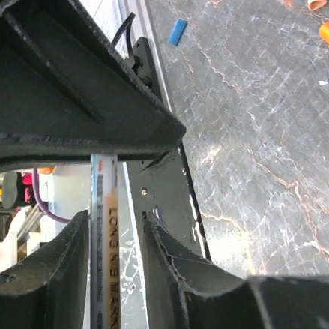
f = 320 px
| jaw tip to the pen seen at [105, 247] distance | 0.033 m |
